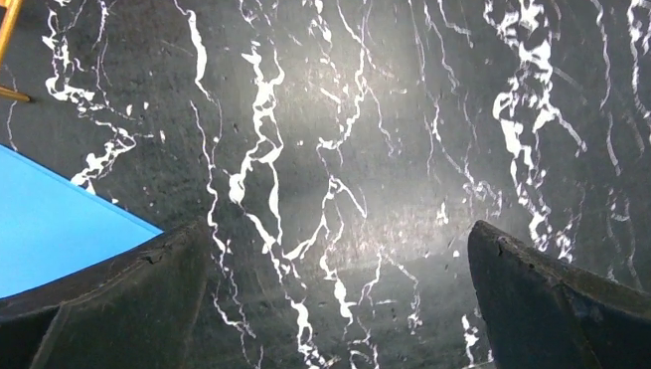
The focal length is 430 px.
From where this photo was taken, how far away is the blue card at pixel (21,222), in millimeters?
299 millimeters
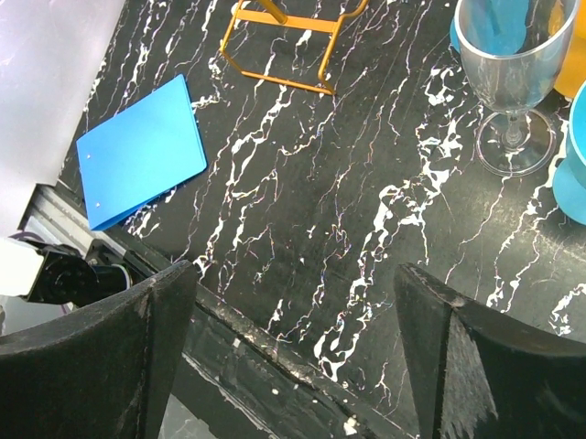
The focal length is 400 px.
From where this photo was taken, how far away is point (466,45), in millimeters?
190 millimeters
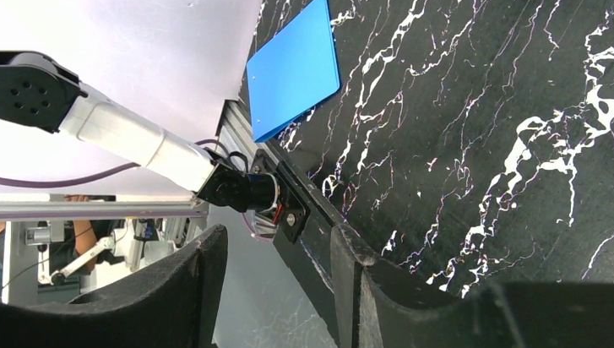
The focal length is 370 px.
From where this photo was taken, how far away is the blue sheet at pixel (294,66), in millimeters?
593 millimeters
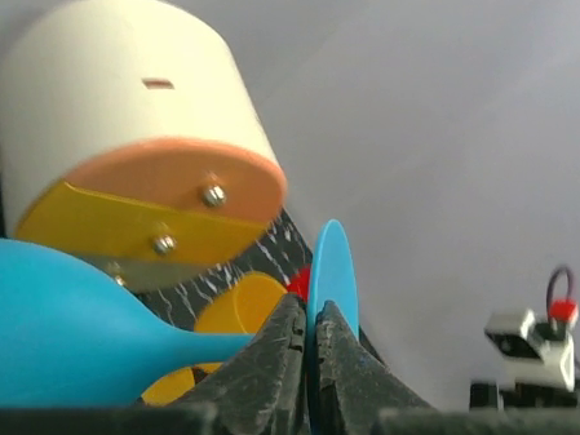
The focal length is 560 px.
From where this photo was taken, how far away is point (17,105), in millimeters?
476 millimeters
